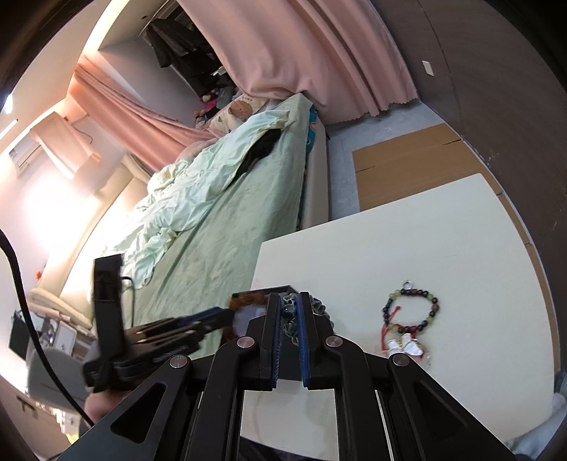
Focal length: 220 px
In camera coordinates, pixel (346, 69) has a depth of 1.062 m.
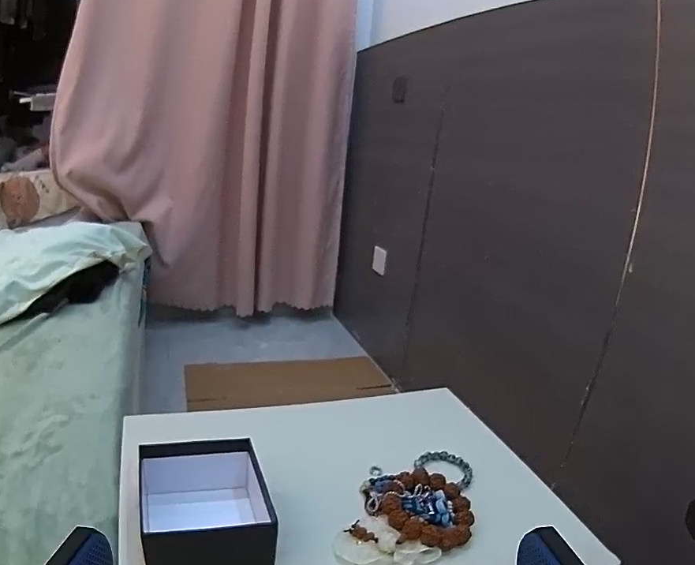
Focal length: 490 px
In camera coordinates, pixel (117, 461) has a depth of 0.444 m.
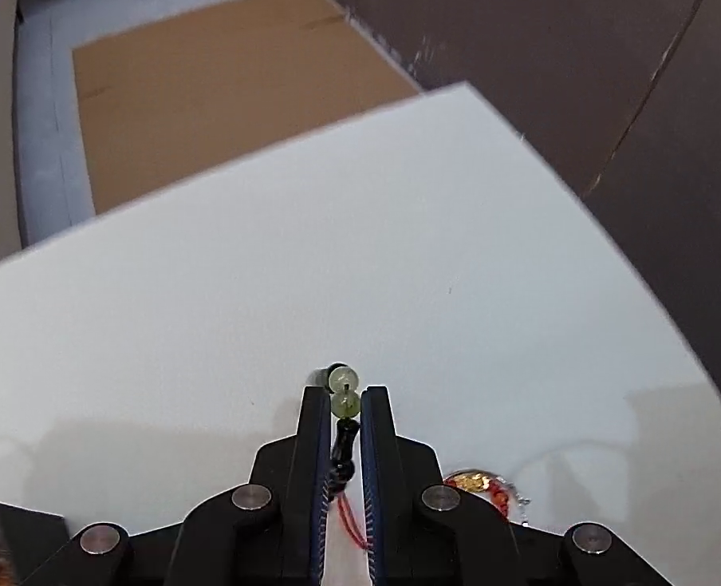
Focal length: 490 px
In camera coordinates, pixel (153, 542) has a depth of 0.070 m.
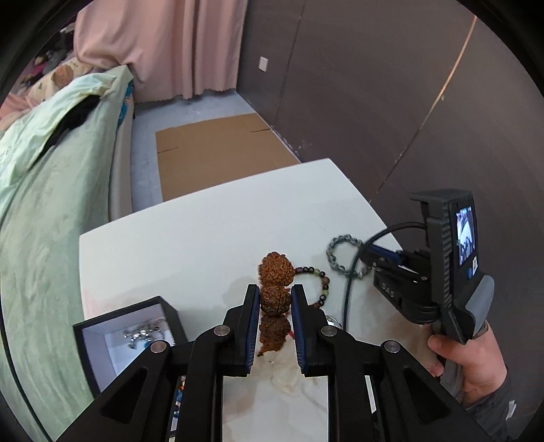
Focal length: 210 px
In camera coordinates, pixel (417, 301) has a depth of 0.133 m.
